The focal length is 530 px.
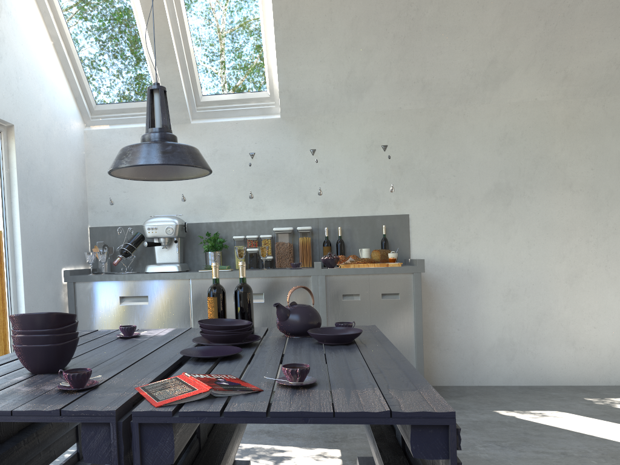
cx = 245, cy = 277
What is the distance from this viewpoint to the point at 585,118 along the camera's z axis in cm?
431

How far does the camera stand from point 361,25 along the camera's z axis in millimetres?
3965

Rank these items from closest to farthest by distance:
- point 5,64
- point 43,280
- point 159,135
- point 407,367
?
point 407,367 → point 159,135 → point 5,64 → point 43,280

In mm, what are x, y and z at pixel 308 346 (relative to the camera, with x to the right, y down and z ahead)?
(255, 278, 2135)

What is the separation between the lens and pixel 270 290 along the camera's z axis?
414 cm

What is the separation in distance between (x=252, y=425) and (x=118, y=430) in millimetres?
2442

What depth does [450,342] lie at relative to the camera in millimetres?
4517

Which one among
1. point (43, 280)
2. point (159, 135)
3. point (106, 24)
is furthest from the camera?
point (106, 24)

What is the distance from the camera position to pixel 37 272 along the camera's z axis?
392 cm

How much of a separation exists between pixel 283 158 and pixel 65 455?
293 cm

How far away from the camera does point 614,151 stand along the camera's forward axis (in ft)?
14.1

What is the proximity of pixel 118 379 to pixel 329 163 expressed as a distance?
3.40m

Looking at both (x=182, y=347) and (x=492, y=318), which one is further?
(x=492, y=318)

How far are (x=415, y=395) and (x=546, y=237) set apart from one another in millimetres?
3707

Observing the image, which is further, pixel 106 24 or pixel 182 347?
pixel 106 24

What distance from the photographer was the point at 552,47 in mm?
4008

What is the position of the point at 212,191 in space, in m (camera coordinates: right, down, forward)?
(-0.27, -0.76, 4.71)

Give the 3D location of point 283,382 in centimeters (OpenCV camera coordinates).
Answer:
(11, 30, 152)

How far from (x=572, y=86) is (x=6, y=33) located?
430cm

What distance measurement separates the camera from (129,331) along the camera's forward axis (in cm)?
253

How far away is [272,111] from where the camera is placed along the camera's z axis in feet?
15.3

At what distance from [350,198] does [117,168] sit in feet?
9.51

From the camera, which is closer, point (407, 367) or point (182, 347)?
point (407, 367)
